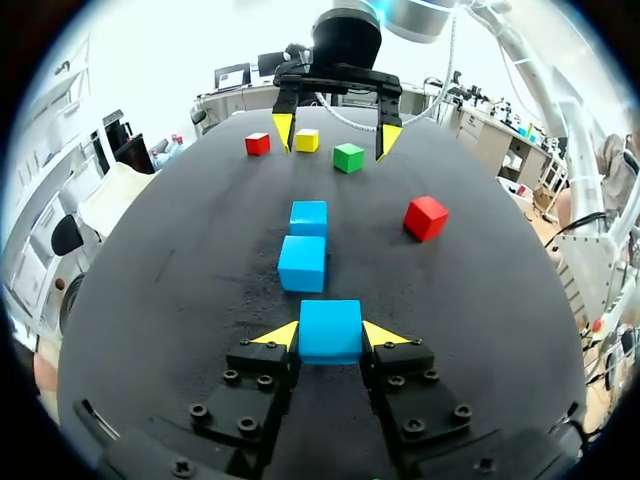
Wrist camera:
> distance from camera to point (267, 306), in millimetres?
148 mm
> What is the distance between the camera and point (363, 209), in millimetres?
225 mm
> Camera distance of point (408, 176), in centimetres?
28.1 cm
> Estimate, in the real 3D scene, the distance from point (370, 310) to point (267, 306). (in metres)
0.077 m
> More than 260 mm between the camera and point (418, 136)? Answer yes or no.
Yes
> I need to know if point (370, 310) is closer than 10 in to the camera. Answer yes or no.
Yes
